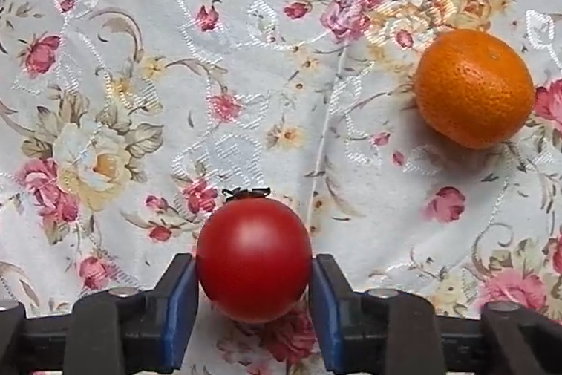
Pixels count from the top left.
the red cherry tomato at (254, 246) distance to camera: 0.13m.
